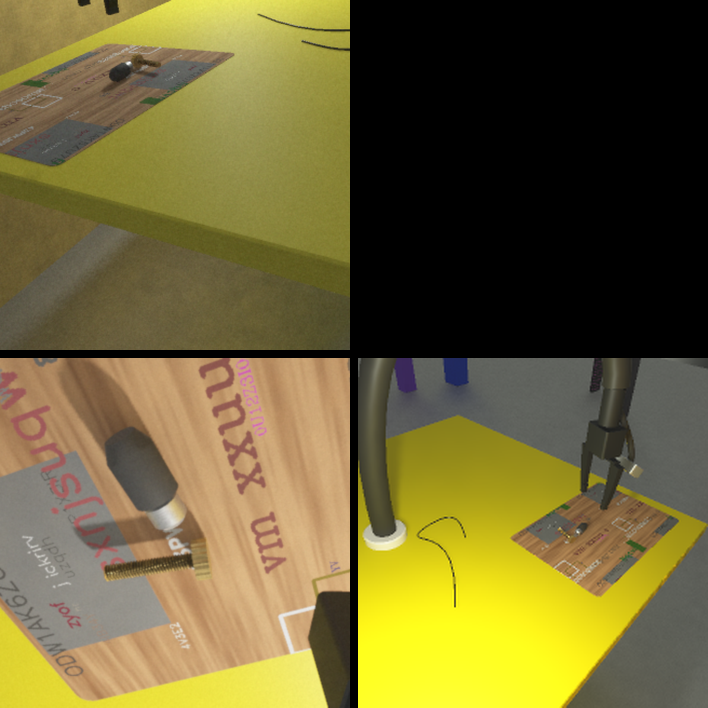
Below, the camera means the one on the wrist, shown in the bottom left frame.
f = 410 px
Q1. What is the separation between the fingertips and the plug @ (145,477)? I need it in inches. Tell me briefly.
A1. The separation between the fingertips and the plug @ (145,477) measures 3.0 in.

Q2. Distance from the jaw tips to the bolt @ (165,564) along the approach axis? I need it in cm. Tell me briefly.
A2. For the fingertips to be even with the bolt @ (165,564), the arm must advance 8.6 cm.

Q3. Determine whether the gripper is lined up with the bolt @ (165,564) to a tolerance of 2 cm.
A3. No

